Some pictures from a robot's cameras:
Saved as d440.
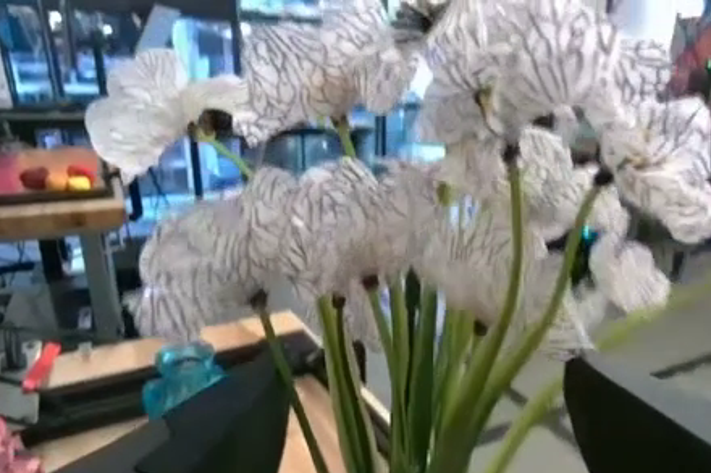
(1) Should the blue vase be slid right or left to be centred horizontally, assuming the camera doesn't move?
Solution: right
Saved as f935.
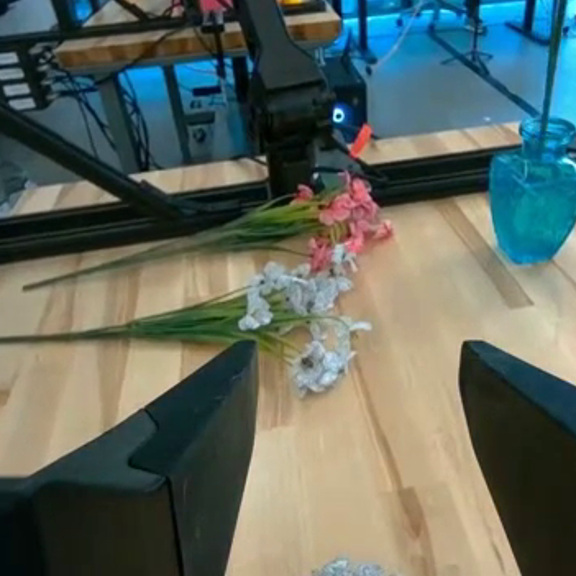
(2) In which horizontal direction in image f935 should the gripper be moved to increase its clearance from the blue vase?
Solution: left
